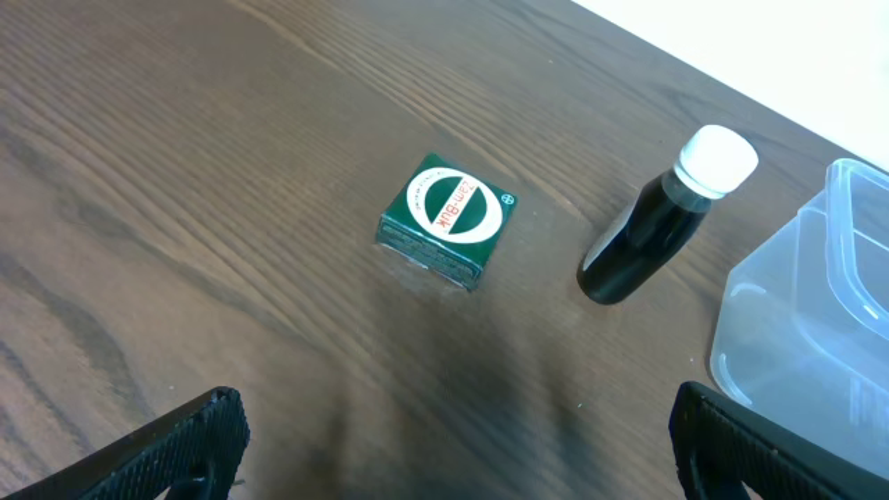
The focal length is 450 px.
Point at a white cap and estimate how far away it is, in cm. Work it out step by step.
Position in the image: (717, 161)
Edges: (688, 187), (740, 136)
Apparent size = √((740 - 688)² + (187 - 136)²) = 73 px
True size ≈ 3.4 cm
Depth = focal length × true size / apparent size = 450 × 3.4 / 73 = 21.0 cm
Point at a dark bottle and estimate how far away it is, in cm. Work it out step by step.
Position in the image: (653, 228)
Edges: (589, 296), (738, 135)
Apparent size = √((738 - 589)² + (296 - 135)²) = 219 px
True size ≈ 11.6 cm
Depth = focal length × true size / apparent size = 450 × 11.6 / 219 = 23.8 cm
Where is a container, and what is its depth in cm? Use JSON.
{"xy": [800, 342], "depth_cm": 21.9}
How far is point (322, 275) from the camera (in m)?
0.24
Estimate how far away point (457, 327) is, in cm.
24.2
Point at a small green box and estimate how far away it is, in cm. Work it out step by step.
Position in the image: (446, 215)
Edges: (399, 194), (495, 244)
Apparent size = √((495 - 399)² + (244 - 194)²) = 108 px
True size ≈ 6.0 cm
Depth = focal length × true size / apparent size = 450 × 6.0 / 108 = 25.0 cm
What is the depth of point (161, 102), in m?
0.28
